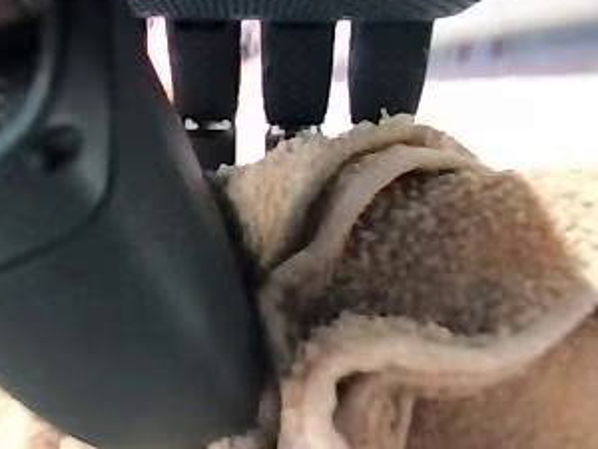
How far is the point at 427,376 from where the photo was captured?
0.321ft

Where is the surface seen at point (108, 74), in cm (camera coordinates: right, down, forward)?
(-1.8, -1.4, 5.6)

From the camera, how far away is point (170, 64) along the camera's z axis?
120 mm

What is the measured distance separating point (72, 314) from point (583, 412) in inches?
3.30

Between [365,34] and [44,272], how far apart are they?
0.075 metres

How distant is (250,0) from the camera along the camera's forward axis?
8.3cm

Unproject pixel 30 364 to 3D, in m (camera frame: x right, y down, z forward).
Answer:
(-0.033, 0.017, 0.074)

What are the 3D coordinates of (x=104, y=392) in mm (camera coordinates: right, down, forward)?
(-26, 22, 82)

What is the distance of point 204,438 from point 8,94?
61mm

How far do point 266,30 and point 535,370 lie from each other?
77 mm

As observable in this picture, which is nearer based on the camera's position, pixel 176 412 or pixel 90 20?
pixel 90 20

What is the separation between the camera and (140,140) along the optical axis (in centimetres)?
6.1

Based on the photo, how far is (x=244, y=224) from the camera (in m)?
0.095

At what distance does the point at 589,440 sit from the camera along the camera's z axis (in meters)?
0.106

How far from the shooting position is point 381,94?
127 millimetres

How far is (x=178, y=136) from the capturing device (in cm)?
7.1

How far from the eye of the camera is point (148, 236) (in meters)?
0.067

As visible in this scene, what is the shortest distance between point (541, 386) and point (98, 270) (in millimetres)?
79

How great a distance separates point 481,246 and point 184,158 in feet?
0.180
